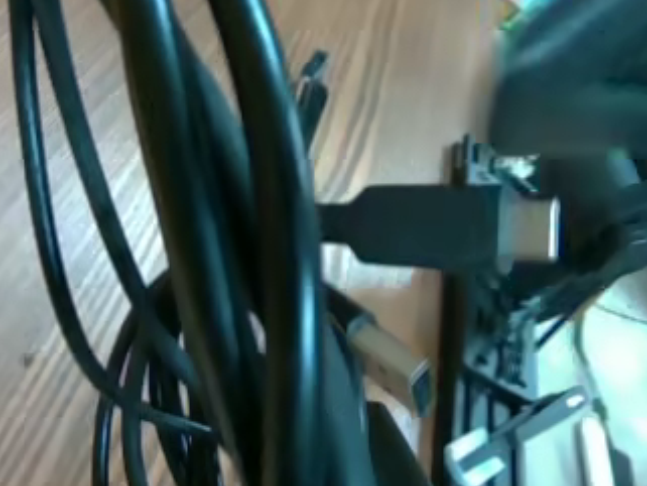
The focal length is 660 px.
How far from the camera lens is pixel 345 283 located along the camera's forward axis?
0.424 metres

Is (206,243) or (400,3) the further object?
(400,3)

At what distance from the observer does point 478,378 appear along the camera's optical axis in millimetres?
414

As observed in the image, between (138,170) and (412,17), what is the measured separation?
1.352 ft

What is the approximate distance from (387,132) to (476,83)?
199 mm

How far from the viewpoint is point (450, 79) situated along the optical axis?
0.652 meters

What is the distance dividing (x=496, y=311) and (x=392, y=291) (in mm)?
73

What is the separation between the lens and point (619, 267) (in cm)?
39.8

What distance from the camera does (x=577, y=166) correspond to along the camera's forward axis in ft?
1.255

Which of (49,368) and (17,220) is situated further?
(17,220)

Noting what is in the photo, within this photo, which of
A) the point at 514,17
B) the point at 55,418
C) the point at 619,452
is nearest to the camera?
the point at 55,418

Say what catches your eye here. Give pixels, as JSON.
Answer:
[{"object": "black plug", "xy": [436, 224]}, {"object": "cables", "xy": [246, 200]}]

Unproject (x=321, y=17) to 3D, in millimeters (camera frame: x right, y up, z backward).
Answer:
(-2, 199, -566)

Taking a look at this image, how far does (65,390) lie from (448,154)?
38.9 cm

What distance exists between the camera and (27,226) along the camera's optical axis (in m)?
0.318

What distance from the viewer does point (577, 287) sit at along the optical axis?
42.3 centimetres

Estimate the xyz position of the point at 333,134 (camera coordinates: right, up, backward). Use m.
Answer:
(0.008, 0.083, -0.492)

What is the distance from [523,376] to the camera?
1.414 feet
